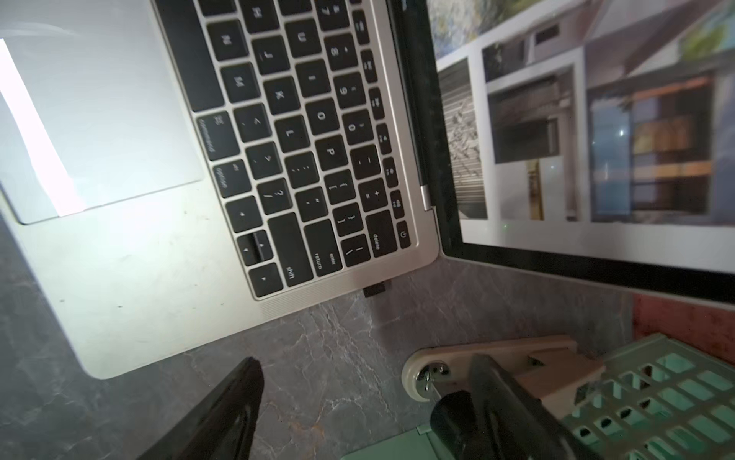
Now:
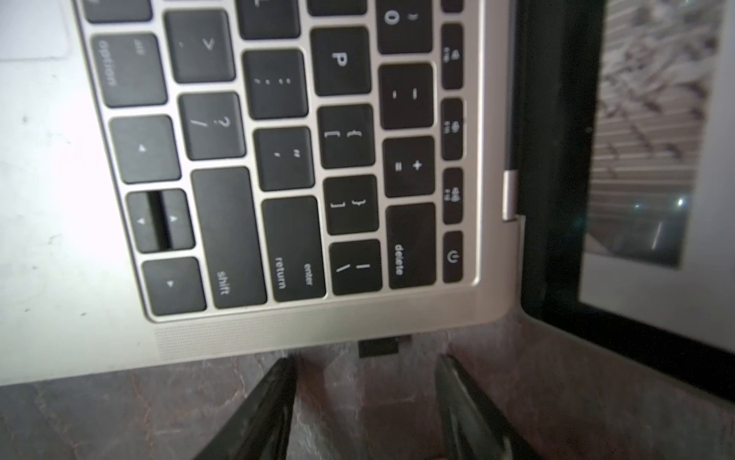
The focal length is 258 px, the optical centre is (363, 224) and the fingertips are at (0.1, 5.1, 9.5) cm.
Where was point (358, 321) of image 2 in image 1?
[362, 278]
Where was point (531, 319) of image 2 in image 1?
[451, 258]
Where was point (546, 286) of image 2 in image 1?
[450, 239]
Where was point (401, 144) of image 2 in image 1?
[367, 185]
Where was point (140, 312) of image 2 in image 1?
[250, 297]
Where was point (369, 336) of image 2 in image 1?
[368, 284]
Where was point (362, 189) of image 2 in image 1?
[352, 210]
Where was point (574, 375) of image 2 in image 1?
[485, 285]
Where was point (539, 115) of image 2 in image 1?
[430, 157]
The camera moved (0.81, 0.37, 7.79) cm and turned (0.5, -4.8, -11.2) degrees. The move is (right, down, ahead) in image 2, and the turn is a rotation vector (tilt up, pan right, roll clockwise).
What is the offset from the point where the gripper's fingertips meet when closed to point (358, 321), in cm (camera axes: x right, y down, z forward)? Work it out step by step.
In image 1: (362, 278)
Lens distortion: small
Without the rotation = (362, 278) rotated by (-0.5, 4.8, 11.2) degrees = (373, 281)
Shift in y = 281 - 321 = -40 px
Pixels from centre = 281 - 224 = 57 px
Depth = (focal length * move down - pixels from centre * move ahead) / shift = (258 * 0.37 - 57 * 7.79) / (-40) = (95.46 - 444.03) / (-40) = -348.57 / (-40) = 8.7 cm
Right of the camera: about -0.1 cm
Down from the camera: about 3.0 cm
From the fingertips = (right, down, depth) - fingertips = (-0.1, 3.0, 8.7) - (0.1, 5.1, 9.5) = (-0.2, -2.1, -0.8) cm
Between the fingers? no
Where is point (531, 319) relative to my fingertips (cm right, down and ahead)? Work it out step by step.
In image 1: (451, 258)
Lens distortion: small
Without the rotation = (451, 258) rotated by (-0.5, 4.8, 11.2) degrees = (467, 281)
Shift in x = 467 - 531 = -64 px
Pixels from centre = 467 - 363 = 104 px
Depth = (focal length * move right - pixels from centre * move ahead) / shift = (258 * 0.81 - 104 * 7.79) / (-64) = (208.98 - 810.16) / (-64) = -601.18 / (-64) = 9.4 cm
Right of the camera: about 6.1 cm
Down from the camera: about 3.2 cm
From the fingertips = (right, down, depth) - fingertips = (6.1, 3.2, 9.4) - (0.1, 5.1, 9.5) = (6.0, -1.9, -0.1) cm
Between the fingers? no
